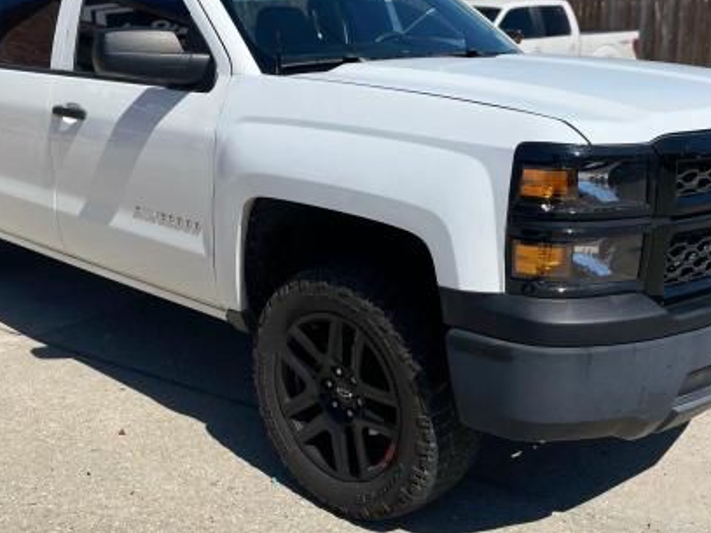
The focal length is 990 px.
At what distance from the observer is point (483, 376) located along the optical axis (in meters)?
2.80

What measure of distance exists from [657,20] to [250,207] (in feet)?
52.6

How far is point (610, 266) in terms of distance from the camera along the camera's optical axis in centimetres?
275

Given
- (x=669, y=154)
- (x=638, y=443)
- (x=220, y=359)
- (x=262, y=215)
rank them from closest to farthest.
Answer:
(x=669, y=154) < (x=262, y=215) < (x=638, y=443) < (x=220, y=359)

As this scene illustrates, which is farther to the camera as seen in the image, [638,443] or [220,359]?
[220,359]

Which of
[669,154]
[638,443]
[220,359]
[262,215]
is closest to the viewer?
[669,154]

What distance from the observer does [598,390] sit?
275 centimetres

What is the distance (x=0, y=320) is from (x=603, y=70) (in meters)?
3.66

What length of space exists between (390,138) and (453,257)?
437 millimetres

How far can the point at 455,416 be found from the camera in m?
3.09

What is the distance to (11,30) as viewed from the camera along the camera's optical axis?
4860 millimetres

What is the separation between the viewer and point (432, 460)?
10.1 ft

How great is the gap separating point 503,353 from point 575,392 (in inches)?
8.8

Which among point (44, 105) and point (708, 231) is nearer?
point (708, 231)

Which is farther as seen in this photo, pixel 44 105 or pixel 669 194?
pixel 44 105

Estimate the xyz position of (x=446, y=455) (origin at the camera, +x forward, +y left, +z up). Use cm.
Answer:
(311, -28, -59)

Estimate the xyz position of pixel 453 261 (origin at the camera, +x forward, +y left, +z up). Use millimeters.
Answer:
(2786, -273, 14)

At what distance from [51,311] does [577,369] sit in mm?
3830

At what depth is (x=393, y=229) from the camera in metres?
3.12

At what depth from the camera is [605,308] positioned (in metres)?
2.72

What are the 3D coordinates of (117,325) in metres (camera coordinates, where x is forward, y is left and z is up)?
(5.45, 1.31, -0.33)

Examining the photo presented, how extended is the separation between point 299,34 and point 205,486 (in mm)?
1737

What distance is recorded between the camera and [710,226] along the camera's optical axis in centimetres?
289
